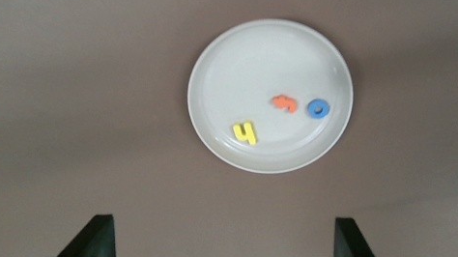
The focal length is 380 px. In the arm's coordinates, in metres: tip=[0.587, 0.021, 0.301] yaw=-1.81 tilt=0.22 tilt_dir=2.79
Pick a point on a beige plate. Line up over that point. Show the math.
Beige plate: pixel (232, 65)
Going straight down, the gripper lands at: (246, 56)
Gap right in the picture: about -0.018 m
Gap up in the picture: about -0.011 m
Picture right, in the arm's axes = (cos(yaw), sin(yaw)) = (cos(-1.81), sin(-1.81)) = (-0.237, -0.972)
Picture up, in the arm's axes = (-sin(yaw), cos(yaw)) = (0.972, -0.237)
Move = gap right * picture right + gap up * picture up = -0.018 * (-0.237, -0.972) + (-0.011) * (0.972, -0.237) = (-0.006, 0.020) m
Target = tip + move = (0.587, 0.021) + (-0.006, 0.020) = (0.581, 0.041) m
Distance to move = sqrt((-0.006)^2 + 0.020^2) = 0.021 m
Already lined up (within 0.02 m)? 0.021 >= 0.02, so no
